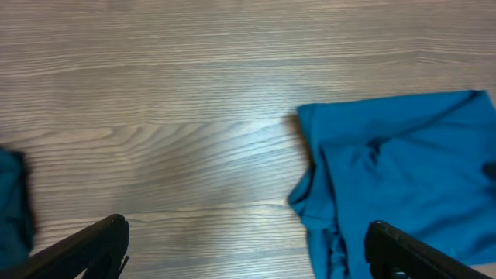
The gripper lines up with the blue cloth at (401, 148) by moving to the right.
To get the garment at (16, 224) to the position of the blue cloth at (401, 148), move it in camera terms 20.0 inches right, 3.5 inches up and 2.8 inches forward.
